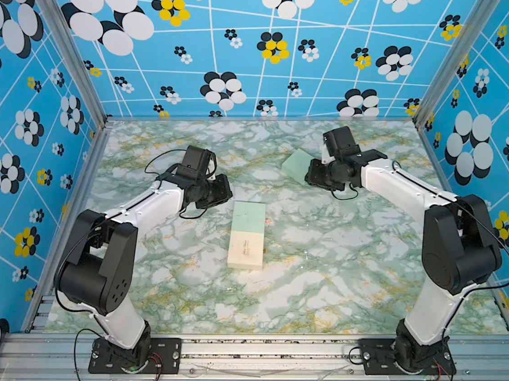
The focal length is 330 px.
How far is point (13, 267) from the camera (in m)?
0.81
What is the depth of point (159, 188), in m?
0.64
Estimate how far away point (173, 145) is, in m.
1.15
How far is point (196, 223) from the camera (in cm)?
96.7
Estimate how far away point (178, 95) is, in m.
1.20
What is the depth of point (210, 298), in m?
0.84
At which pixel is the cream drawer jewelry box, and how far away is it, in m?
(245, 251), 0.881 m
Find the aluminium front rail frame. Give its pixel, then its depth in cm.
(42, 369), 74.2 cm
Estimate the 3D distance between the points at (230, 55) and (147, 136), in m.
0.41
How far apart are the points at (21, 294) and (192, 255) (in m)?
0.44
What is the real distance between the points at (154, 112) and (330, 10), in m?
0.69
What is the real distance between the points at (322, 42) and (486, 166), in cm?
58.6
